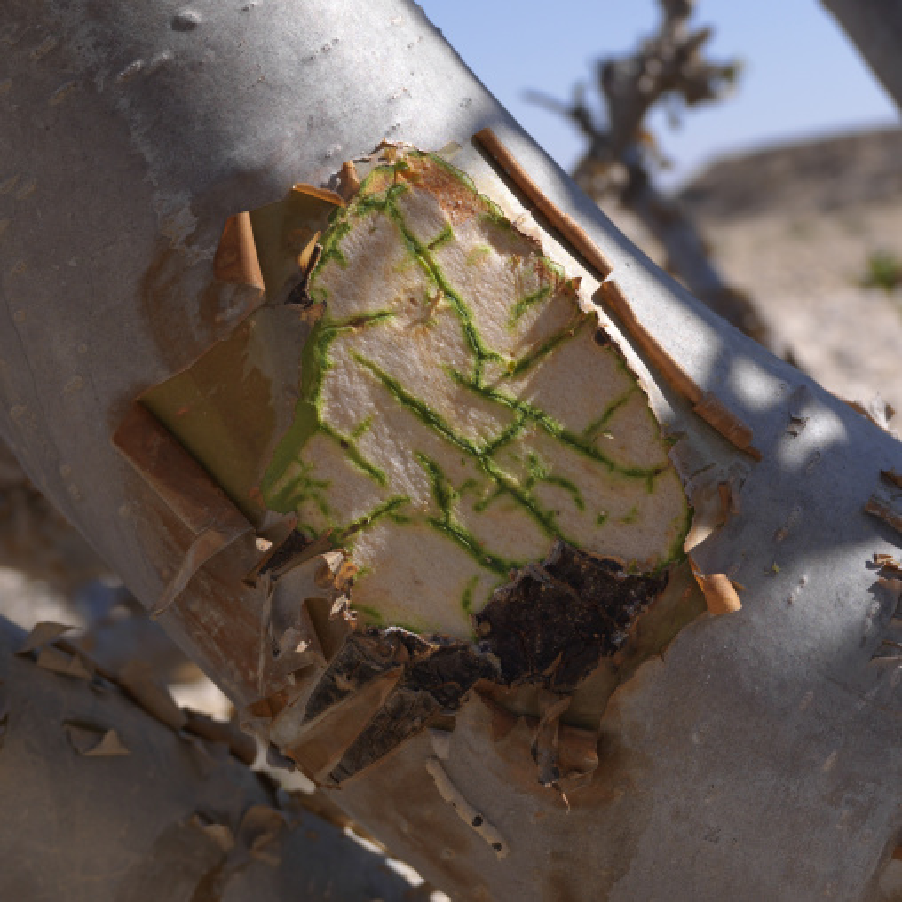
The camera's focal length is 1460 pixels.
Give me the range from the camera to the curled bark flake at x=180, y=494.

~32.3 cm

